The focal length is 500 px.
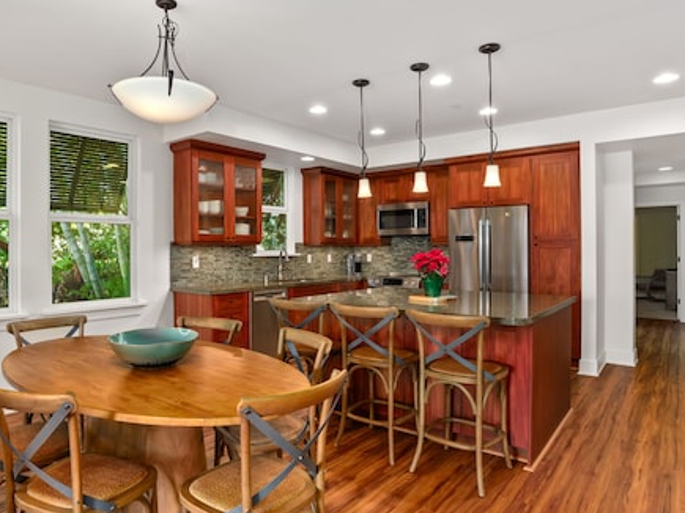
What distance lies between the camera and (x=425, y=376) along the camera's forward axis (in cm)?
298

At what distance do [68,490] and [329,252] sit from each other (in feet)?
17.9

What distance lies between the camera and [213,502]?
1600 mm

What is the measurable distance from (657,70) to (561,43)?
107 cm

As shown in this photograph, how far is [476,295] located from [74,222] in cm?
350

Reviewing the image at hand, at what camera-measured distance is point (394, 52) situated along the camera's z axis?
3355mm

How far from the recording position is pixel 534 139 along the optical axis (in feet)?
17.3

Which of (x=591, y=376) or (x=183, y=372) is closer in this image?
(x=183, y=372)

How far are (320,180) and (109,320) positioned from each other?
312cm

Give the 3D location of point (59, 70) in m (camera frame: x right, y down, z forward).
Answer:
(-2.07, -1.36, 3.47)

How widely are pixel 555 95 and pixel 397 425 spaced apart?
3059 mm

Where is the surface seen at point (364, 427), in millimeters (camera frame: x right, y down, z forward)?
(148, 1221, 3598)

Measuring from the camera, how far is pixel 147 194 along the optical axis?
465 cm

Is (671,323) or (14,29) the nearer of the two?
(14,29)

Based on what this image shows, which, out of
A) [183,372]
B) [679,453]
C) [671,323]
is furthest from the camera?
[671,323]

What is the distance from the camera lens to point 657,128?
4.69 metres

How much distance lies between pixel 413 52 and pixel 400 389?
2.32 m

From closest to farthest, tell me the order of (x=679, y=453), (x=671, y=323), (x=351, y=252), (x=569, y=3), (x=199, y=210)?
(x=569, y=3) < (x=679, y=453) < (x=199, y=210) < (x=351, y=252) < (x=671, y=323)

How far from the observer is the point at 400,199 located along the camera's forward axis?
21.7 feet

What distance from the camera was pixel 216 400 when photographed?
1.70 m

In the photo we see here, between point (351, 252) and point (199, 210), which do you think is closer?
point (199, 210)

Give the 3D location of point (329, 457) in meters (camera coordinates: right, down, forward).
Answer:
(-0.08, 1.23, 3.06)

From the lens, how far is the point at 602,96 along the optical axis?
14.7ft
